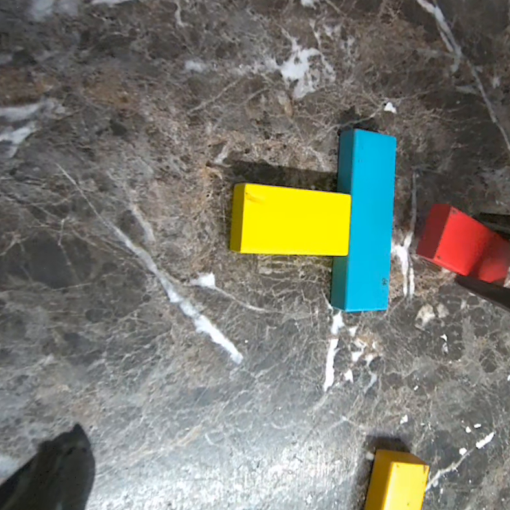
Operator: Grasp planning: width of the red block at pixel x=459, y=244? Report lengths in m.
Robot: approximately 0.030 m
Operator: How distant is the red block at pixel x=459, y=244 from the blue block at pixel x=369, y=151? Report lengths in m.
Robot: approximately 0.070 m
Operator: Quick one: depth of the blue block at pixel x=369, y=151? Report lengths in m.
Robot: approximately 0.233 m
